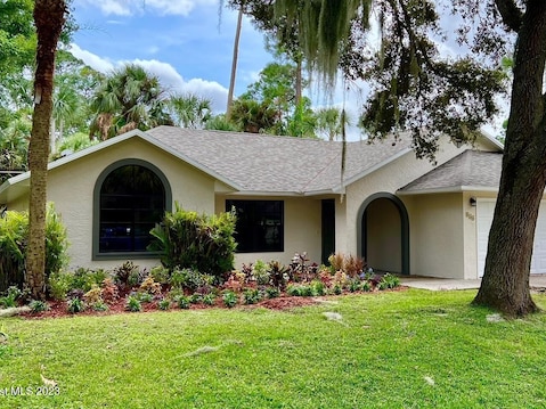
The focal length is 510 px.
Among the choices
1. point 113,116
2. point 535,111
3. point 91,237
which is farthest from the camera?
point 113,116

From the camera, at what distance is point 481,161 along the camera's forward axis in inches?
570

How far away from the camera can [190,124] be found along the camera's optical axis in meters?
24.1

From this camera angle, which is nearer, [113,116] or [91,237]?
[91,237]

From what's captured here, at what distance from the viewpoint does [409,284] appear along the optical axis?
38.4ft

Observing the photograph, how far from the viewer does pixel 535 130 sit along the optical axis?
7192 millimetres

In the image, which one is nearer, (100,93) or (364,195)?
(364,195)

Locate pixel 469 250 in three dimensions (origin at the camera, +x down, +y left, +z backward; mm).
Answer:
(1163, -5002, -12606)

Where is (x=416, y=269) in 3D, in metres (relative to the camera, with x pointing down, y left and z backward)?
(1.83, -4.05, -14.02)

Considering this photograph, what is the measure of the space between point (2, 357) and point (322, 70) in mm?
5077

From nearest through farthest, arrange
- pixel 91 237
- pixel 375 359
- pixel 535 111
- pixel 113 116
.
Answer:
pixel 375 359, pixel 535 111, pixel 91 237, pixel 113 116

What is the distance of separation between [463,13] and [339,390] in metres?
7.78

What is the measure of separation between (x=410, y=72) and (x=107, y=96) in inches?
637

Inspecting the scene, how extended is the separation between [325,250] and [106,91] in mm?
12990

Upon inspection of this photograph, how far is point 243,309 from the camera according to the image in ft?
27.8

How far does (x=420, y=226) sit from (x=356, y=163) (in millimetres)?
2555

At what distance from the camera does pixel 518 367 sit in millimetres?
5314

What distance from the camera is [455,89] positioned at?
9.54m

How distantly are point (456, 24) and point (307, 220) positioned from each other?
6988 millimetres

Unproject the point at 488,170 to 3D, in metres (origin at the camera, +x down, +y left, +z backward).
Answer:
(-0.95, -5.98, -13.68)

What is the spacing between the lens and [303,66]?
25.1 feet

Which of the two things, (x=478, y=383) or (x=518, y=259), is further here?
(x=518, y=259)

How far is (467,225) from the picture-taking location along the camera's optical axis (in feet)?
41.3
